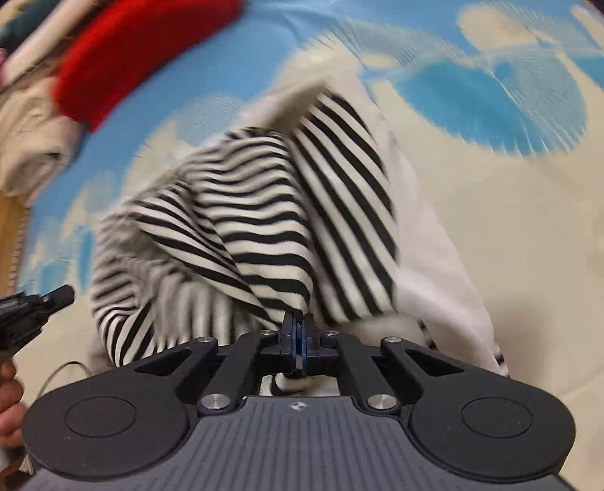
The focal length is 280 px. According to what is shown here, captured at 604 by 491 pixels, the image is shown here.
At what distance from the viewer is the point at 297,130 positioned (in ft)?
0.864

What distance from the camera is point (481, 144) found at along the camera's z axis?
21.1 centimetres

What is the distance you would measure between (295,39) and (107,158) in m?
0.478

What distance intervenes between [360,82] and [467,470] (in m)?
0.359

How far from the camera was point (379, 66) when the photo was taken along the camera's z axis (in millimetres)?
289

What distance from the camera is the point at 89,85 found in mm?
506

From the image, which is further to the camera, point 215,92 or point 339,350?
point 215,92

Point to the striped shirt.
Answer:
(241, 211)

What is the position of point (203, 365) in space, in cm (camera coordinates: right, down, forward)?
(-2.9, 3.4, 7.7)

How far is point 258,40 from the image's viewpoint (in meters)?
0.427

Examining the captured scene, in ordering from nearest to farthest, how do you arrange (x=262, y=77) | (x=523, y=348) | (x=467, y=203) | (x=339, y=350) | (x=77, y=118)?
(x=339, y=350) < (x=523, y=348) < (x=467, y=203) < (x=262, y=77) < (x=77, y=118)

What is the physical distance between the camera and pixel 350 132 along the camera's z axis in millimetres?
245

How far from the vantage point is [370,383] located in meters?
0.065

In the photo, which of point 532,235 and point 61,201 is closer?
point 532,235

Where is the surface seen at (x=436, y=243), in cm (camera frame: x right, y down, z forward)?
(10.4, -0.8, 19.9)

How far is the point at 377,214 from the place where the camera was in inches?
8.64

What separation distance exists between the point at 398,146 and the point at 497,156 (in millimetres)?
97

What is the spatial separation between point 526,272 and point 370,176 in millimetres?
153
